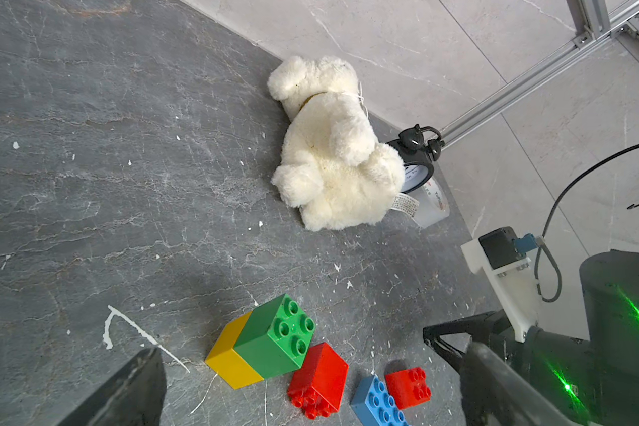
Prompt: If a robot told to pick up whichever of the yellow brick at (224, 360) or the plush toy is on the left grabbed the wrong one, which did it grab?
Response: The plush toy.

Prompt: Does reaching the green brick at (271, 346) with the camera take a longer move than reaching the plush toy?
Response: No.

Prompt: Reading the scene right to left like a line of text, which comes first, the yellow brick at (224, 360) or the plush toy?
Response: The plush toy.

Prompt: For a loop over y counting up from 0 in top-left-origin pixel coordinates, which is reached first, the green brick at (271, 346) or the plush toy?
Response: The plush toy.

